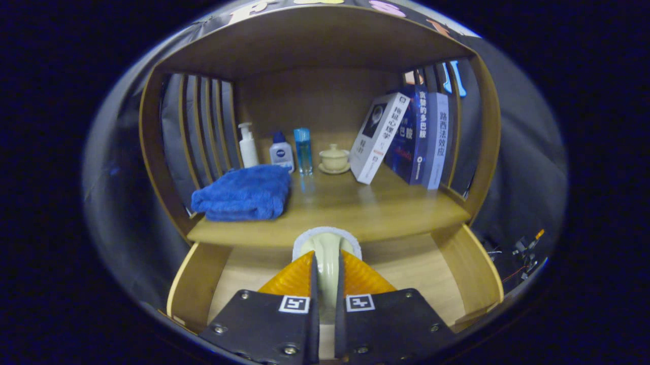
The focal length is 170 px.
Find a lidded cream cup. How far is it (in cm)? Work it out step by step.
Pixel: (334, 158)
Edge pixels: (320, 159), (348, 159)
Apparent span = 348 - 320 = 28 px
True span ≈ 7.0 cm
Depth = focal length · true span / apparent span = 170 · 7.0 / 28 = 42.5 cm
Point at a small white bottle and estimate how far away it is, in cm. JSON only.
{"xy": [281, 151], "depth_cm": 42.1}
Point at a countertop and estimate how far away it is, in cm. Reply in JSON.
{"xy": [365, 213], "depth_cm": 27.8}
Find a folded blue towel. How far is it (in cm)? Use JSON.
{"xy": [240, 194], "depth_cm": 24.0}
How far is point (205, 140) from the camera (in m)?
0.281
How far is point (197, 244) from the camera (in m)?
0.212
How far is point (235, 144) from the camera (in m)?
0.424
